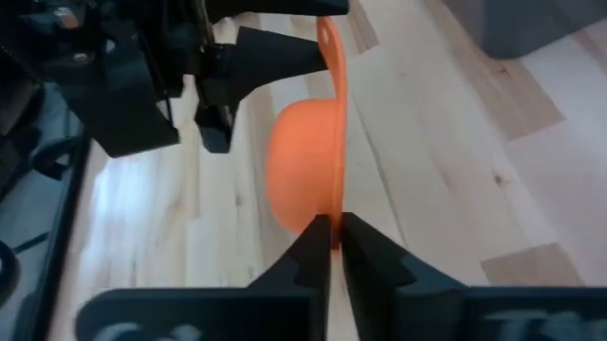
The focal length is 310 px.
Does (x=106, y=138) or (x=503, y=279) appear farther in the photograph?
(x=503, y=279)

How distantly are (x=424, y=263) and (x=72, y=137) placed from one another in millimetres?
615

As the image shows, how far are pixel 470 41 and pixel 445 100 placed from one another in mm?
63

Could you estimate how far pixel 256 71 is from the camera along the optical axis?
187 mm

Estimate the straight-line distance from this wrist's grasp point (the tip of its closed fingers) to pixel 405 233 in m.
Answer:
0.140

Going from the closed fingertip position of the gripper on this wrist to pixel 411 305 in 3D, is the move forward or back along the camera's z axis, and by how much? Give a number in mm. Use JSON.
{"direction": "back", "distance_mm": 59}

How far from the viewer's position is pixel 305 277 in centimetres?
6.2

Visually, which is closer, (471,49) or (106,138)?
(106,138)

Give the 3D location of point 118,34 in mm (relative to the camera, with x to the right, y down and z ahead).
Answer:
(-78, -58, 125)

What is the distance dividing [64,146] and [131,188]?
0.645 ft

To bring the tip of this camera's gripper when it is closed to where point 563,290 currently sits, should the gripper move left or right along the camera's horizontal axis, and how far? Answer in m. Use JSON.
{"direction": "right", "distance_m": 0.019}

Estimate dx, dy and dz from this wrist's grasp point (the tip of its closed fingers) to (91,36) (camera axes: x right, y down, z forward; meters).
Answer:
(-0.095, -0.073, 0.011)

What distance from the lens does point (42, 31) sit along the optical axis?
12.0cm

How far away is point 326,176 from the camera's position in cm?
9.7

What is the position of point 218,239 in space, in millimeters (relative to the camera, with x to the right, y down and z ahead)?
(-89, 67, 312)

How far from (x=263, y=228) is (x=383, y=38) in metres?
0.228

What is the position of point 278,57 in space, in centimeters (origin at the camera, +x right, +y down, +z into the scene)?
(-1.7, -7.2, 18.8)

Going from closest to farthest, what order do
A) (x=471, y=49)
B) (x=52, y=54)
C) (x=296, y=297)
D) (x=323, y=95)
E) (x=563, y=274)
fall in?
(x=296, y=297) < (x=52, y=54) < (x=563, y=274) < (x=471, y=49) < (x=323, y=95)

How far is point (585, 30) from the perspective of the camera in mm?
227

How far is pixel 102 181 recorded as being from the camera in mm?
462

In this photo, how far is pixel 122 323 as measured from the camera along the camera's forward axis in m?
0.036

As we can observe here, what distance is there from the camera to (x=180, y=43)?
159 mm

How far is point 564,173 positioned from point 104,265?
473 mm

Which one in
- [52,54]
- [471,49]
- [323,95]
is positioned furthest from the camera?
[323,95]

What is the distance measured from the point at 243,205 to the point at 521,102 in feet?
0.841

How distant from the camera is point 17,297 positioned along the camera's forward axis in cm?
41.5
